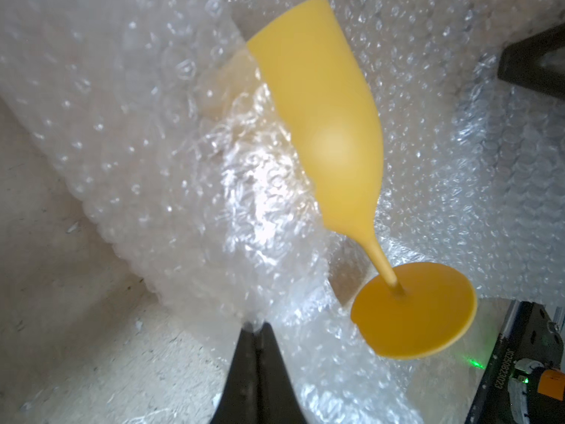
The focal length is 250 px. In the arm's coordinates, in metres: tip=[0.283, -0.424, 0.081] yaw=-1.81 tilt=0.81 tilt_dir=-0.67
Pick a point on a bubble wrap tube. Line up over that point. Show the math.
Bubble wrap tube: at (464, 156)
Where the gripper would land: (212, 310)
Offset right in the image ≈ 0.136 m
Offset up in the image ≈ 0.086 m
Image right, in the arm's axes = (cos(yaw), sin(yaw)) = (cos(-1.81), sin(-1.81)) = (-0.237, -0.972)
Image up, in the arm's axes = (-sin(yaw), cos(yaw)) = (0.972, -0.237)
Move = offset right × image right + offset up × image up = 0.136 × (-0.237, -0.972) + 0.086 × (0.972, -0.237) = (0.051, -0.153) m
Target = tip + move = (0.283, -0.424) + (0.051, -0.153) = (0.334, -0.577) m
Length of the move = √(0.051² + (-0.153)²) = 0.161 m
Already lined up (within 0.02 m)? 0.161 ≥ 0.02, so no
